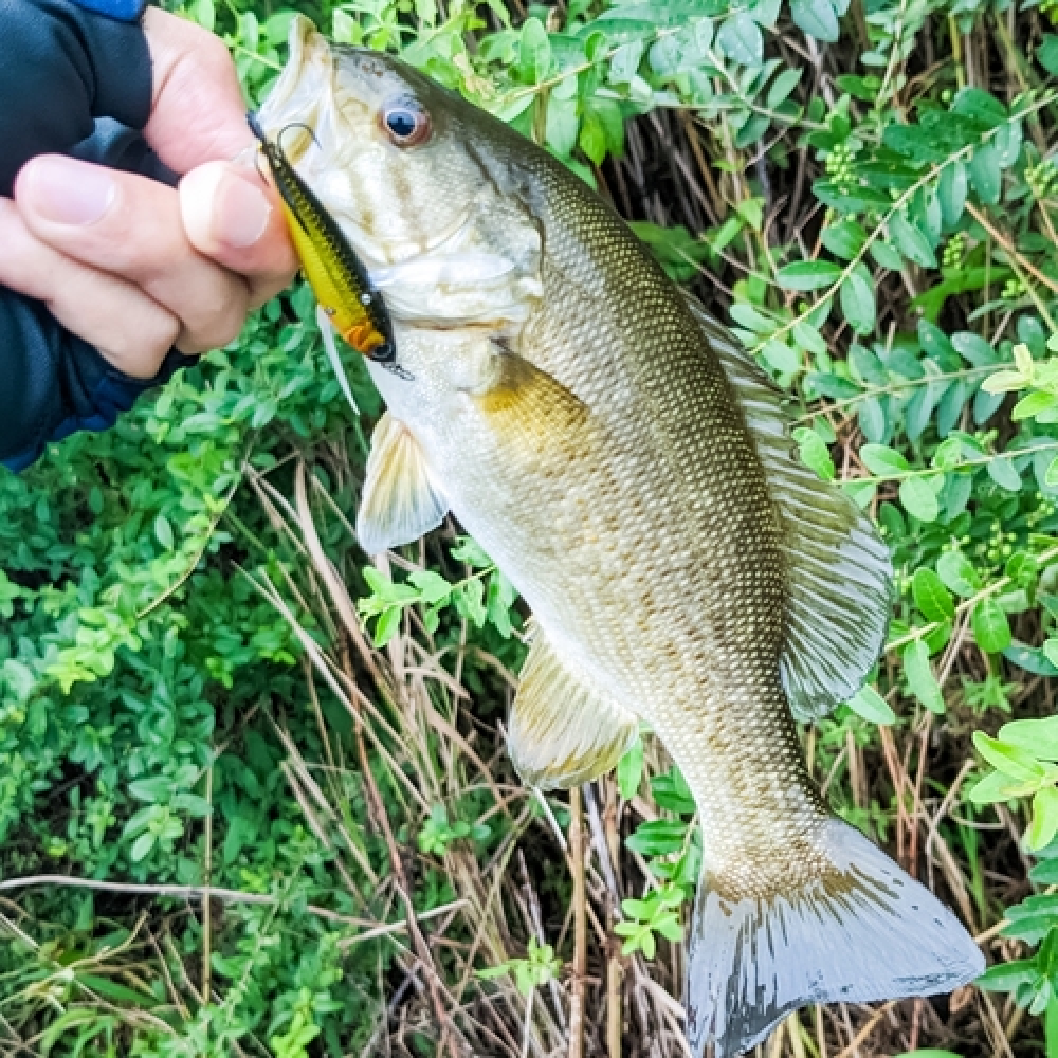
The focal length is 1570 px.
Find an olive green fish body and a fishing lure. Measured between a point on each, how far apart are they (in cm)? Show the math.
Olive green fish body: at (627, 523), depth ≈ 33.7 cm
Fishing lure: at (329, 261), depth ≈ 31.7 cm
Difference in the image plane ≈ 8.1 cm
Depth difference = 33.7 − 31.7 = 2.0 cm
Distance = √(difference in the image plane² + depth difference²) = √(8.1² + 2.0²) = 8.3 cm
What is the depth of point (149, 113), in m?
0.361
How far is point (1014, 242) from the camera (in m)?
0.465
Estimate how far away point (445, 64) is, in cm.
40.3
